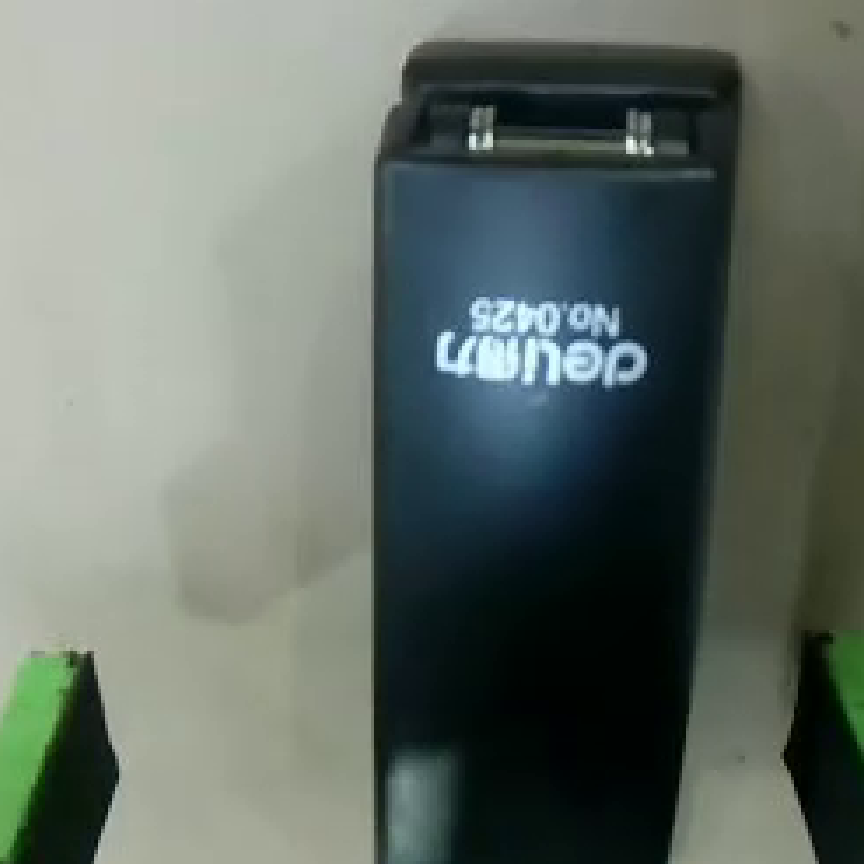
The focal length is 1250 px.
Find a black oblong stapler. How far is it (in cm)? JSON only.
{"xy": [547, 180], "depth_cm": 10.0}
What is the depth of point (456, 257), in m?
0.102
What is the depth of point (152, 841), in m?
0.186
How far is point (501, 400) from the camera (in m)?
0.104
